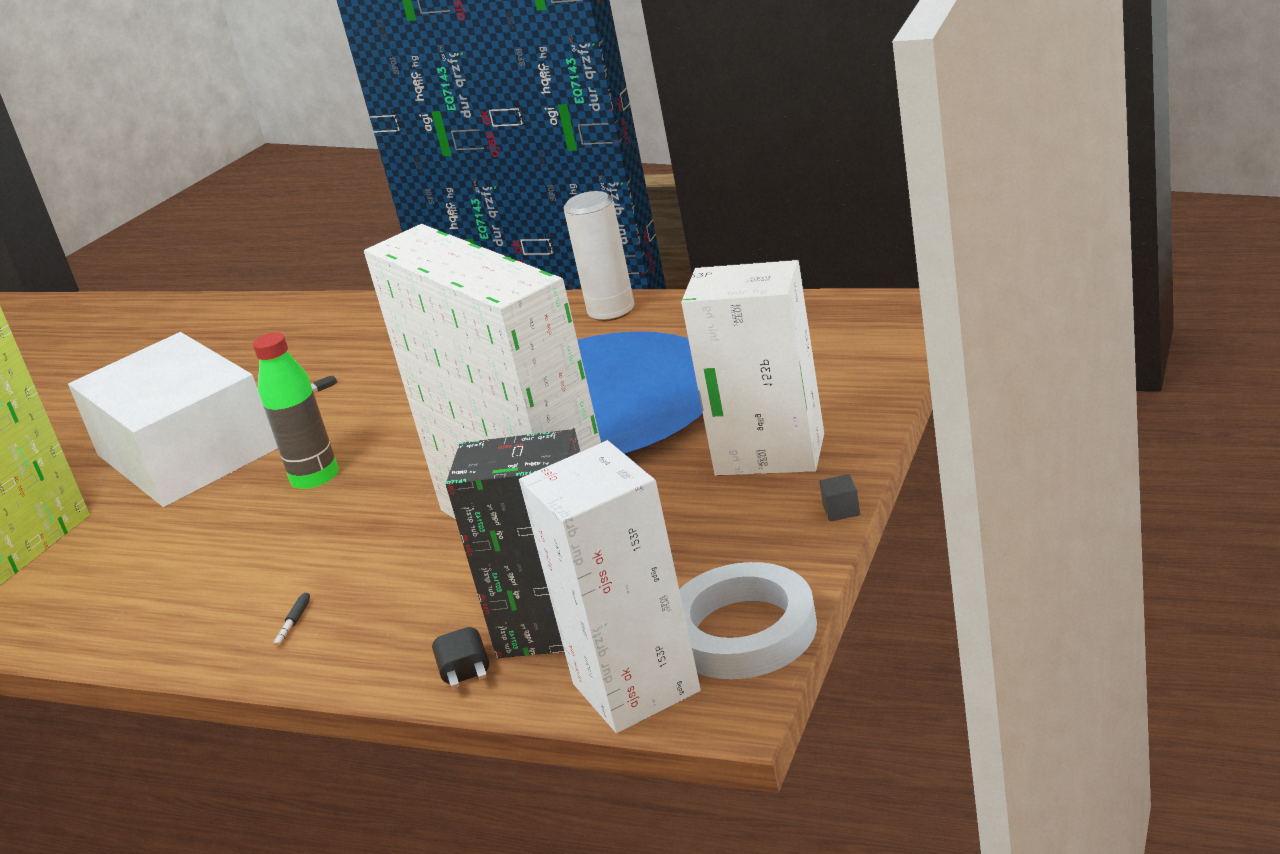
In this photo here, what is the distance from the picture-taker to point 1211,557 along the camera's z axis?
2.342 meters

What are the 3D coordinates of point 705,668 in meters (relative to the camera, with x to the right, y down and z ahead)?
(0.049, 0.180, 1.190)

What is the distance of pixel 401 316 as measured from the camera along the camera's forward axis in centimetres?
133.7

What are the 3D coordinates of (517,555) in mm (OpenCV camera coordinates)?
(-92, 97, 1206)

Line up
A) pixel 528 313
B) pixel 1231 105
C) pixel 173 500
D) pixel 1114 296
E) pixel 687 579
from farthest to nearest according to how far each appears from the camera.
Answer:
pixel 1231 105, pixel 173 500, pixel 1114 296, pixel 687 579, pixel 528 313

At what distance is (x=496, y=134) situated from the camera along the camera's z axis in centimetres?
285.0

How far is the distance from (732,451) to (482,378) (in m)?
0.261

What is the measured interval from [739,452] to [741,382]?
0.236ft

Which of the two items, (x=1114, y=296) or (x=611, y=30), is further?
(x=611, y=30)

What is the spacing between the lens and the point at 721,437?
140.9cm

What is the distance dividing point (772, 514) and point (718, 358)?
14.1 cm

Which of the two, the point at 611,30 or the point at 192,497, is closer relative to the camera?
the point at 192,497

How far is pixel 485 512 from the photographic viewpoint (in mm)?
1188

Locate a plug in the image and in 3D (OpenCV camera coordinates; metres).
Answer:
(323, 383), at (-0.342, -0.047, 1.726)

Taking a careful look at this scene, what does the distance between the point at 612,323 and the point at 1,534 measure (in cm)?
65.3

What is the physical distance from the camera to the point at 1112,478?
1.497 metres

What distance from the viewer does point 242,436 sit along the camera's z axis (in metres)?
1.602

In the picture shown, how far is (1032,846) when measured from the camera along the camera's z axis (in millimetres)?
1131
